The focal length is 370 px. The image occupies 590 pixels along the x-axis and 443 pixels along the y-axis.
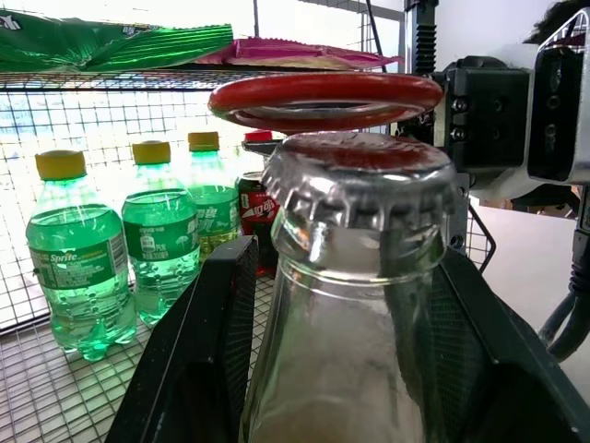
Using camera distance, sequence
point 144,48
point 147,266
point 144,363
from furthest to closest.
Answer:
point 147,266 → point 144,48 → point 144,363

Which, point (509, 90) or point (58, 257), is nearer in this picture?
point (509, 90)

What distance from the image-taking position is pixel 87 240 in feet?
0.82

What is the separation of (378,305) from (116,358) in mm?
284

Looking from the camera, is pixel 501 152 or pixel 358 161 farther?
pixel 501 152

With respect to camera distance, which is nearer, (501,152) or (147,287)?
(501,152)

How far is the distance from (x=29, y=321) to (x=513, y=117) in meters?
0.40

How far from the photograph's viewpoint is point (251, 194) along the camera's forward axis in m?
0.40

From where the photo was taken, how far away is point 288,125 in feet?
0.28

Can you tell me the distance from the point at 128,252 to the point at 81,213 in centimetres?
5.4

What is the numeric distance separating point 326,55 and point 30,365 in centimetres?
32.5

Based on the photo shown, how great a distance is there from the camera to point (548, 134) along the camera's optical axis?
13.4cm

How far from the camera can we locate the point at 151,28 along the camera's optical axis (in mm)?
198

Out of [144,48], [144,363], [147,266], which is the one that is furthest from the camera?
[147,266]

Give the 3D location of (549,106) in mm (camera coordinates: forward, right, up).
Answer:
(132, 92, 42)

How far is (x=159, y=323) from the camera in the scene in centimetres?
6.8

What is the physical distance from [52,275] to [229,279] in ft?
0.76

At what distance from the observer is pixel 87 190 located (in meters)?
0.26

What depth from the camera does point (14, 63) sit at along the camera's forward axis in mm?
158

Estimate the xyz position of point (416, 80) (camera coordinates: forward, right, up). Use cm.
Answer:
(6.9, 2.3, 2.7)

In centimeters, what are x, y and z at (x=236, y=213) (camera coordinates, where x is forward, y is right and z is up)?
(39.0, -6.5, 1.0)

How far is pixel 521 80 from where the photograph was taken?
13.7cm

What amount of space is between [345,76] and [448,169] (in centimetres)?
2.8
